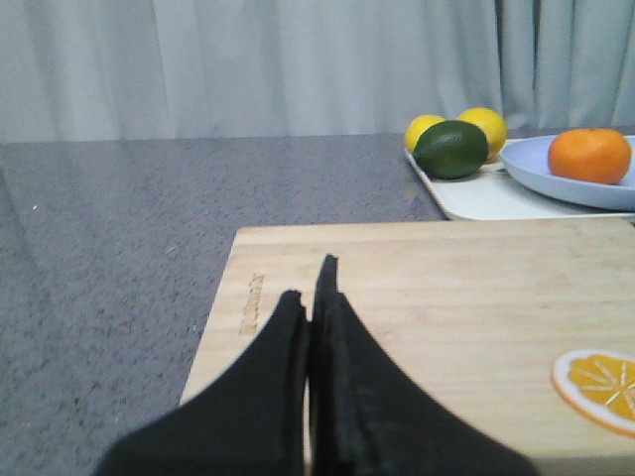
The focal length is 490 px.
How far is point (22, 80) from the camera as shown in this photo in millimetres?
730

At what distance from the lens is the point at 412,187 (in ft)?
1.785

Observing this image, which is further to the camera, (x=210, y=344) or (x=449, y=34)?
(x=449, y=34)

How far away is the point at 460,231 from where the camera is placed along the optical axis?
1.309ft

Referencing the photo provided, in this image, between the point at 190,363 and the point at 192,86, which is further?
the point at 192,86

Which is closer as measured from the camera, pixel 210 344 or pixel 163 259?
pixel 210 344

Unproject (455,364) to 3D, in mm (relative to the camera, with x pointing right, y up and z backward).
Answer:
(71, -77, -252)

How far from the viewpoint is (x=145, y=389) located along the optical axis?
26.4 cm

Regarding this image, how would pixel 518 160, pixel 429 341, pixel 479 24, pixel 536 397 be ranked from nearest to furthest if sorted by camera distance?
pixel 536 397, pixel 429 341, pixel 518 160, pixel 479 24

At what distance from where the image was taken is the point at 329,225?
16.38 inches

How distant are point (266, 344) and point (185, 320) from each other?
0.245m

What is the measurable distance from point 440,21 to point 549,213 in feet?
1.236

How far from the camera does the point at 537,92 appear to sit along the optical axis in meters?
0.764

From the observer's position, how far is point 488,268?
0.342m

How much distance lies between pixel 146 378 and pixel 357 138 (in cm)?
55.3

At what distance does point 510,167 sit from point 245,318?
1.118ft

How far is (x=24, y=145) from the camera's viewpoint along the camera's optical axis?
76.5cm

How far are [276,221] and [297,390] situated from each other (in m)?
0.381

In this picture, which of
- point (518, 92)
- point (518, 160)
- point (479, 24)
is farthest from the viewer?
point (518, 92)

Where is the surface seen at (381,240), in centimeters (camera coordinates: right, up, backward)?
(5.0, -1.9, -38.7)

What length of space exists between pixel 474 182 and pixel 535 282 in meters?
0.238

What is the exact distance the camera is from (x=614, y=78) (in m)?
0.754

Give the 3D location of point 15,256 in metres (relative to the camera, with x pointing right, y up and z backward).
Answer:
(-0.256, -0.034, -0.414)
